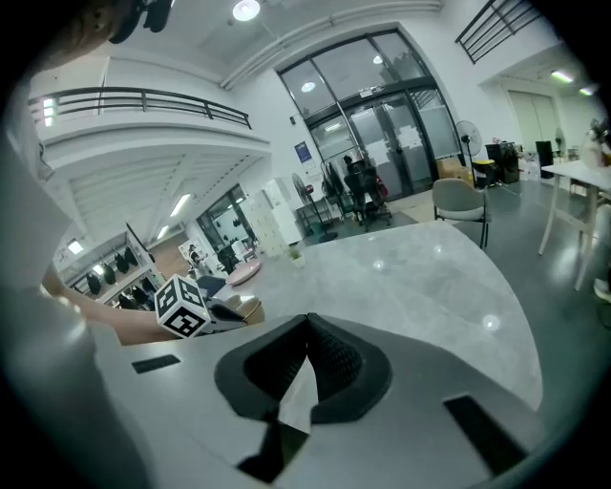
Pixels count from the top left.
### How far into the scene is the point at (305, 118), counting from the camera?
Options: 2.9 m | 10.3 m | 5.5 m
2.9 m

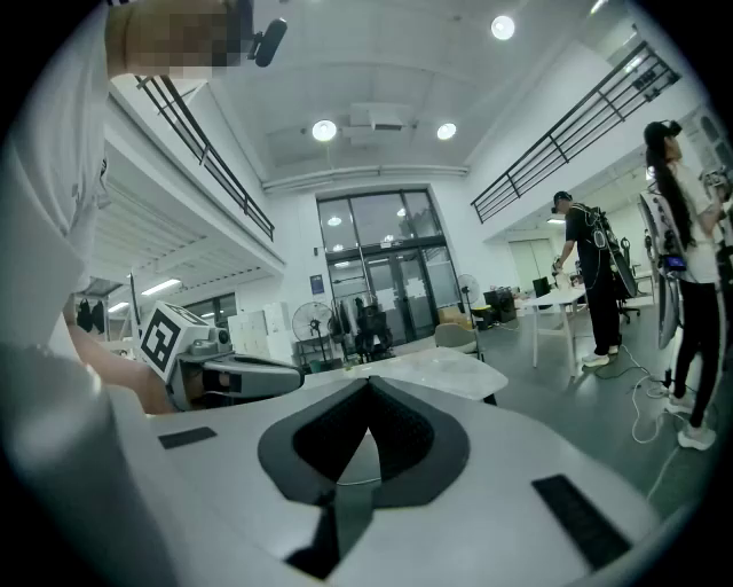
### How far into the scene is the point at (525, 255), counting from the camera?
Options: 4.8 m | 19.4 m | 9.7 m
4.8 m

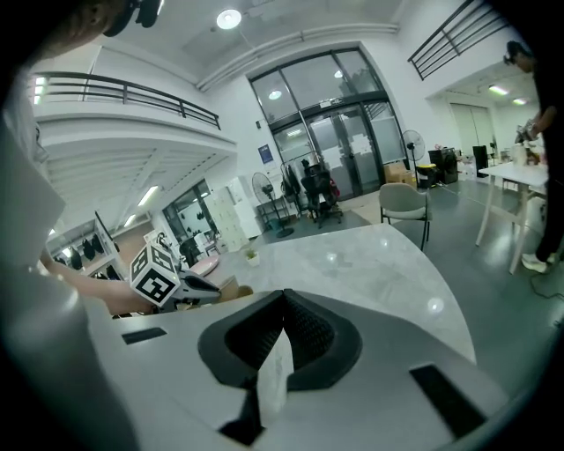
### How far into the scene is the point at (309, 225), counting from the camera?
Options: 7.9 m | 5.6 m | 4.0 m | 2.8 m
2.8 m

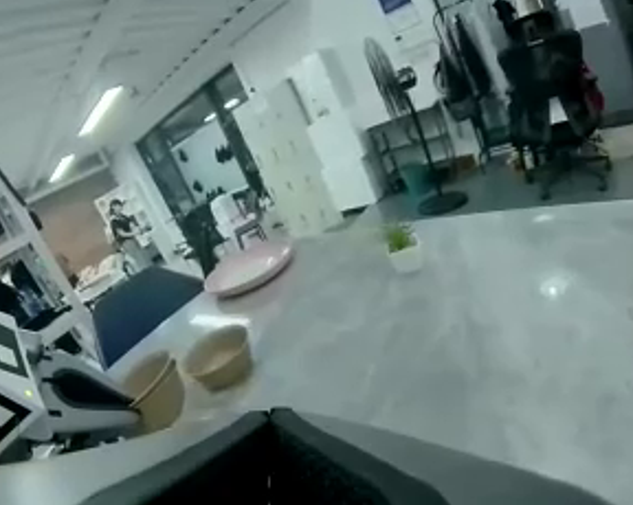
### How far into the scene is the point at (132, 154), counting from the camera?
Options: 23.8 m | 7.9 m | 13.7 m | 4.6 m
4.6 m

